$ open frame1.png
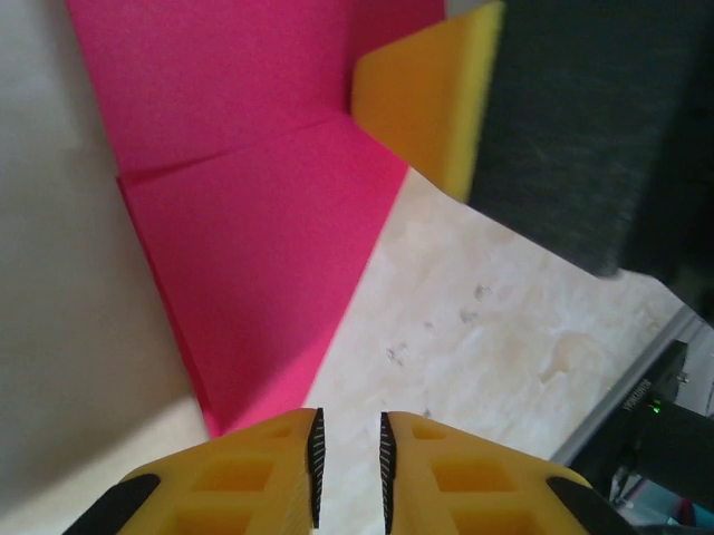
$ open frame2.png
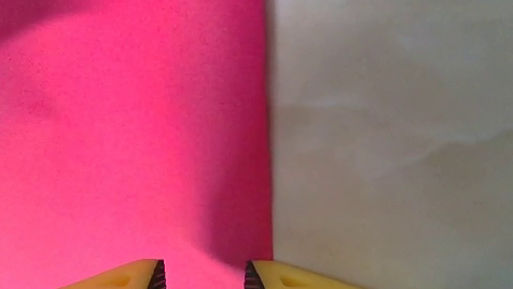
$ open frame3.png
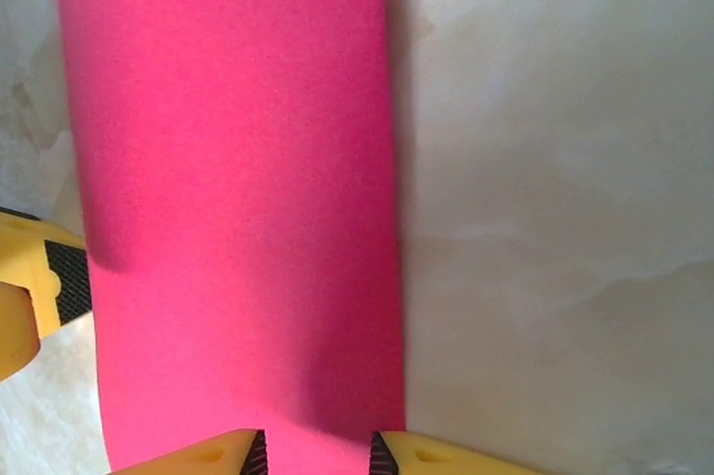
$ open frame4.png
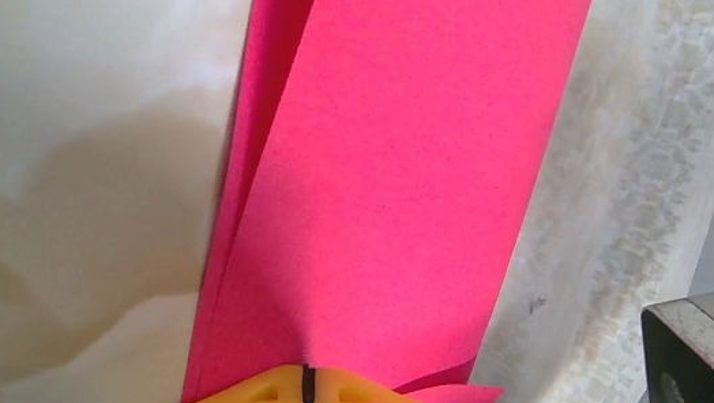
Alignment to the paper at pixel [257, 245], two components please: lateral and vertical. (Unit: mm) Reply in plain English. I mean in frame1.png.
23 millimetres to the left and 32 millimetres up to line up with the paper at pixel [257, 245].

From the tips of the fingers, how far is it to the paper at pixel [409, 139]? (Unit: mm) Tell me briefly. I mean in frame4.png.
49 millimetres.

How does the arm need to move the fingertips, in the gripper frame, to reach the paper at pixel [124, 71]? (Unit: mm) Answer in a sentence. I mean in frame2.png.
That's 20 millimetres to the left, 39 millimetres up and 27 millimetres forward.

